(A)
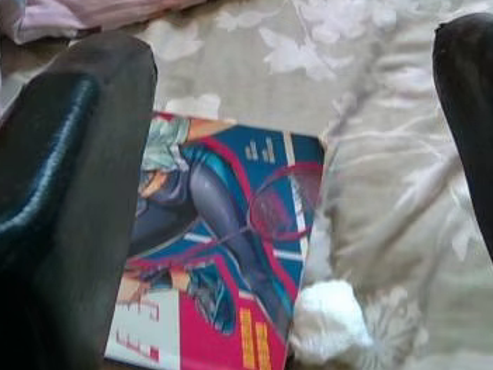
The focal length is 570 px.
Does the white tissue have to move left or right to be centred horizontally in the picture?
Left
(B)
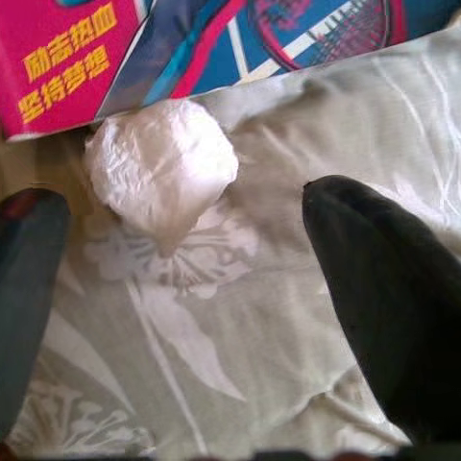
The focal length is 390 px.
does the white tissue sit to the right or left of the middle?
Left
